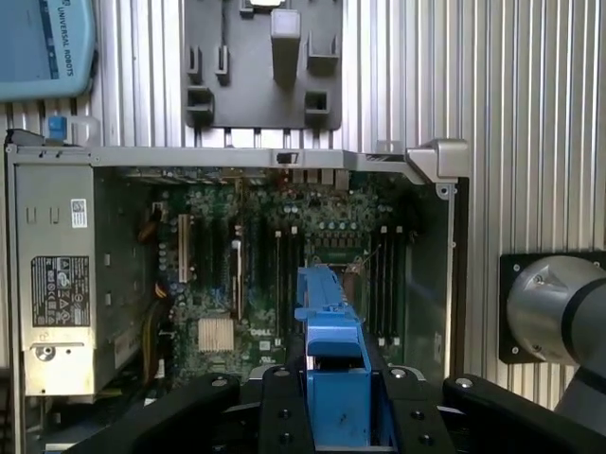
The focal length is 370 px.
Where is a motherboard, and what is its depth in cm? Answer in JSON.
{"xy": [218, 274], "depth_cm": 48.5}
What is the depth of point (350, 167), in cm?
34.6
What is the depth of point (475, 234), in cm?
52.3
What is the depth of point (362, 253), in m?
0.496
